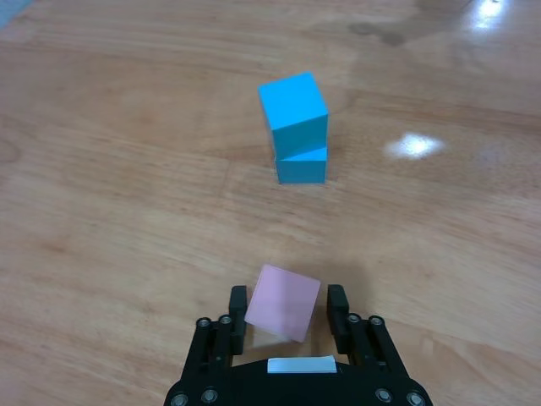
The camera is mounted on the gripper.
<question>Please work out how wide the pink block @ <282, 304> is.</question>
<answer>Roughly 2.9 cm</answer>
<question>How broad is the blue block @ <293, 106>?</question>
<answer>Roughly 3.1 cm</answer>
